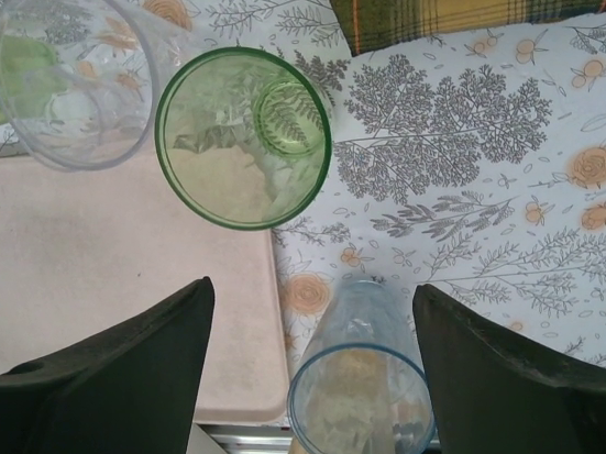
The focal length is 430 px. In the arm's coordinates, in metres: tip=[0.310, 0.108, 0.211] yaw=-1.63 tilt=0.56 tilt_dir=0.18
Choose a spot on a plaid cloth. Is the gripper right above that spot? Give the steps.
Plaid cloth: at (383, 9)
Spot straight below the gripper: (354, 178)
Error right in the image ≈ 0.017 m
Error up in the image ≈ 0.110 m
Image right, in the arm's axes = (cos(yaw), sin(yaw)) = (cos(-1.63), sin(-1.63)) = (-0.059, -0.998)
Image up, in the arm's axes = (-sin(yaw), cos(yaw)) = (0.998, -0.059)
Move = error right * image right + error up * image up = 0.017 * (-0.059, -0.998) + 0.110 * (0.998, -0.059) = (0.109, -0.023) m
Goal = tip + move = (0.310, 0.108) + (0.109, -0.023) = (0.419, 0.085) m
Length of the move = sqrt(0.109^2 + (-0.023)^2) = 0.111 m
Lined up (within 0.02 m)? 0.111 >= 0.02, so no
